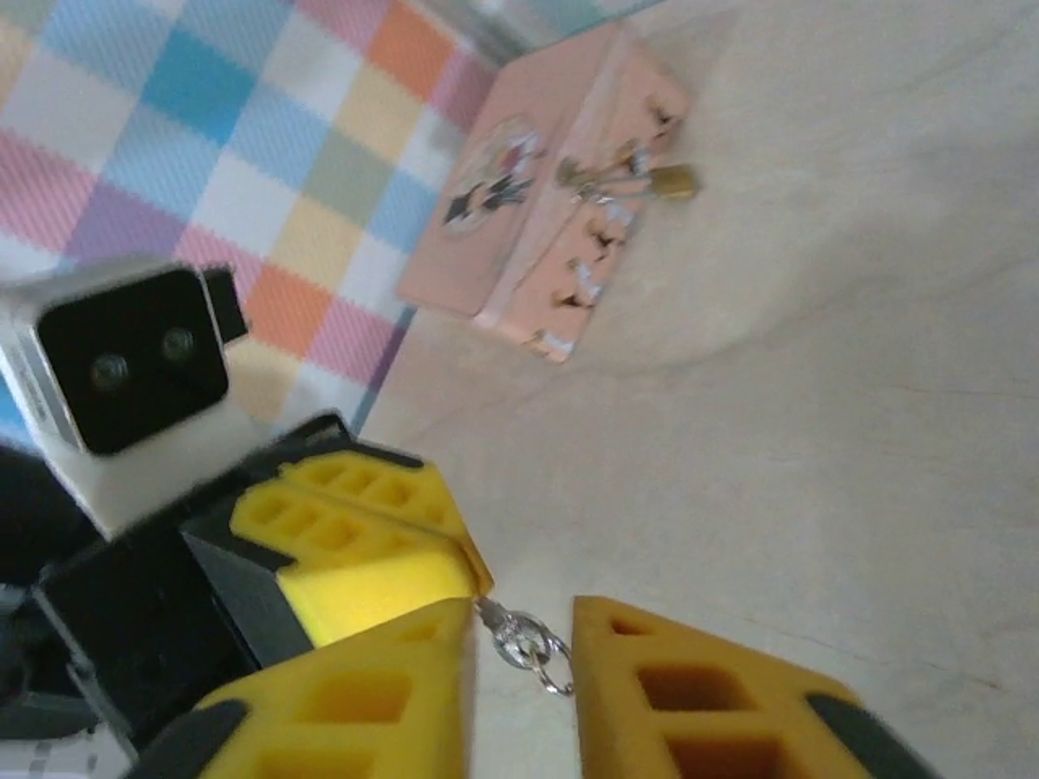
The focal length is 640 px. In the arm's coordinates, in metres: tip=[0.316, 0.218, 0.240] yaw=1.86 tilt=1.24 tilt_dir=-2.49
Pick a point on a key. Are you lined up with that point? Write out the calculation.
Key: pixel (492, 615)
Going straight down, the gripper lands at: (1002, 758)
Error right in the image ≈ -0.036 m
Error up in the image ≈ 0.016 m
Image right, in the arm's axes = (cos(yaw), sin(yaw)) = (cos(1.86), sin(1.86)) = (-0.285, 0.958)
Image up, in the arm's axes = (-sin(yaw), cos(yaw)) = (-0.958, -0.285)
Move = error right * image right + error up * image up = -0.036 * (-0.285, 0.958) + 0.016 * (-0.958, -0.285) = (-0.005, -0.039) m
New position = tip + move = (0.316, 0.218) + (-0.005, -0.039) = (0.311, 0.179) m
Length of the move = sqrt((-0.005)^2 + (-0.039)^2) = 0.039 m
Lined up (within 0.02 m)? 0.039 >= 0.02, so no
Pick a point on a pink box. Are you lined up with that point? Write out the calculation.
Pink box: pixel (544, 211)
Going straight down, the gripper lands at: (1002, 758)
Error right in the image ≈ -0.124 m
Error up in the image ≈ 0.341 m
Image right, in the arm's axes = (cos(yaw), sin(yaw)) = (cos(1.86), sin(1.86)) = (-0.285, 0.958)
Image up, in the arm's axes = (-sin(yaw), cos(yaw)) = (-0.958, -0.285)
Move = error right * image right + error up * image up = -0.124 * (-0.285, 0.958) + 0.341 * (-0.958, -0.285) = (-0.291, -0.216) m
New position = tip + move = (0.316, 0.218) + (-0.291, -0.216) = (0.025, 0.002) m
Length of the move = sqrt((-0.291)^2 + (-0.216)^2) = 0.362 m
Lined up (within 0.02 m)? 0.362 >= 0.02, so no
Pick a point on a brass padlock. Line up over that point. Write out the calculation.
Brass padlock: pixel (669, 182)
Going straight down, the gripper lands at: (1002, 758)
Error right in the image ≈ -0.056 m
Error up in the image ≈ 0.361 m
Image right, in the arm's axes = (cos(yaw), sin(yaw)) = (cos(1.86), sin(1.86)) = (-0.285, 0.958)
Image up, in the arm's axes = (-sin(yaw), cos(yaw)) = (-0.958, -0.285)
Move = error right * image right + error up * image up = -0.056 * (-0.285, 0.958) + 0.361 * (-0.958, -0.285) = (-0.330, -0.157) m
New position = tip + move = (0.316, 0.218) + (-0.330, -0.157) = (-0.014, 0.061) m
Length of the move = sqrt((-0.330)^2 + (-0.157)^2) = 0.365 m
Lined up before moving (within 0.02 m)? 0.365 >= 0.02, so no
